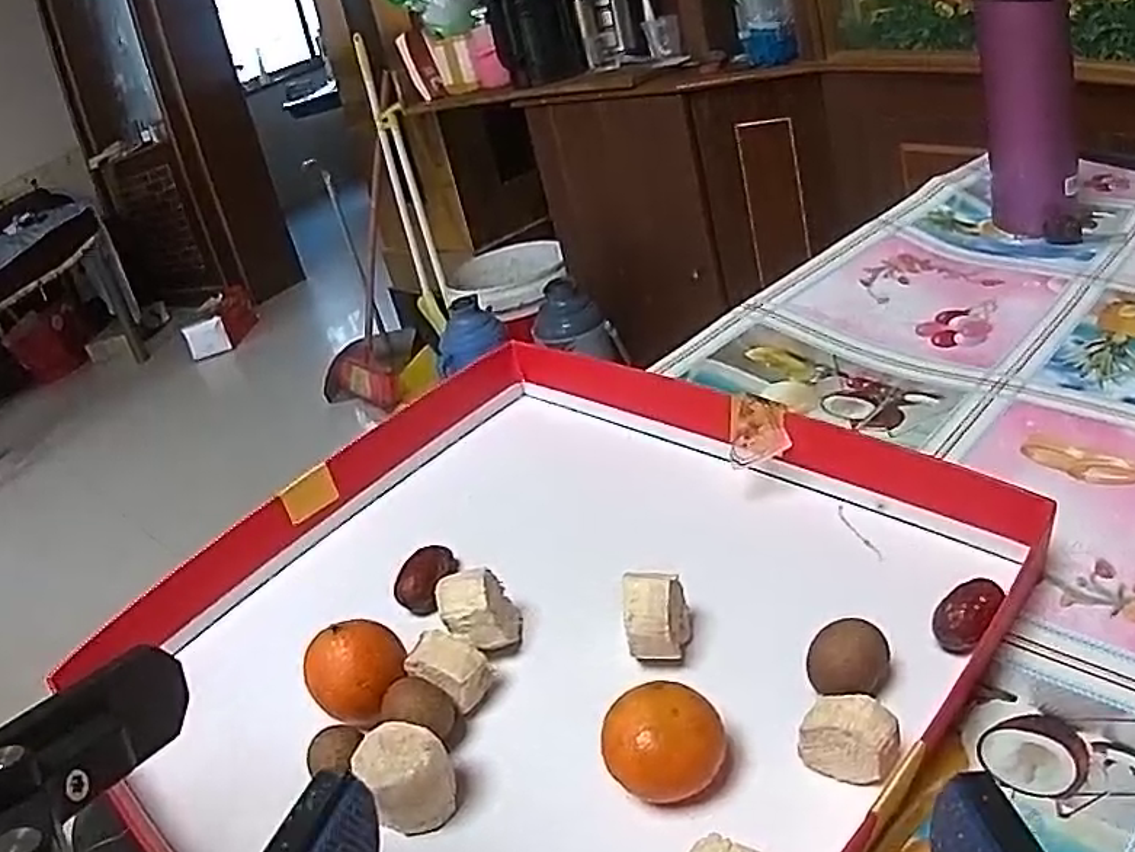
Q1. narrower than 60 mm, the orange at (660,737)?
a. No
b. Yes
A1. b

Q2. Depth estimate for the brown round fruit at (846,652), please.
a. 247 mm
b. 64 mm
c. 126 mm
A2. a

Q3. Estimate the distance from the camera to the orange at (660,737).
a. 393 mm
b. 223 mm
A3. b

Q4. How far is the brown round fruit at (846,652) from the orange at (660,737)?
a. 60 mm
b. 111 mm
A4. a

